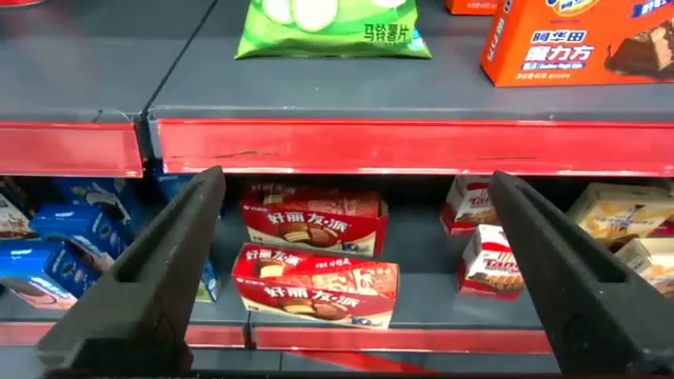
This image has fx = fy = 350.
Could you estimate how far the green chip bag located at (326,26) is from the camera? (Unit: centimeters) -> roughly 27.7 cm
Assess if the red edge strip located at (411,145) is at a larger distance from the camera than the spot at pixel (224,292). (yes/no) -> no
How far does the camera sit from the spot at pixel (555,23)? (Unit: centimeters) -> roughly 23.5 cm
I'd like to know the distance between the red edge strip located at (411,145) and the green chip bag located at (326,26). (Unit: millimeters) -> roughly 119 mm
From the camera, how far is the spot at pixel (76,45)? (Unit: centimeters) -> roughly 31.7 cm
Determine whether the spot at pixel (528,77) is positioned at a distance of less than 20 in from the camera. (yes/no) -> yes
